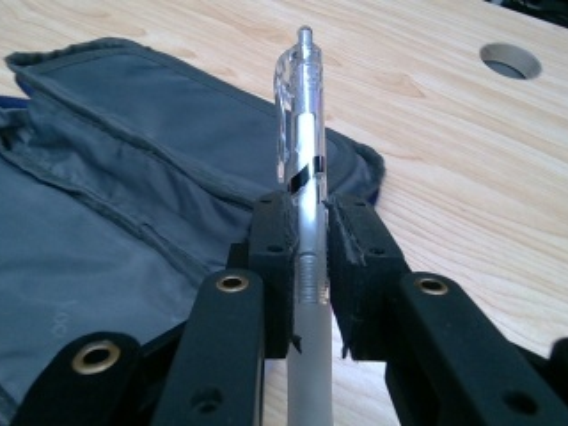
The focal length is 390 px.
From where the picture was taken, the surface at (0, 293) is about 16.8 cm away.
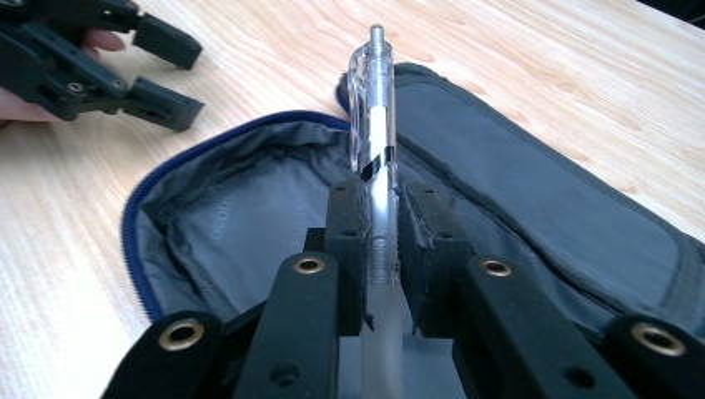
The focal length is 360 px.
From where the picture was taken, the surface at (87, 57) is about 18.5 cm away.
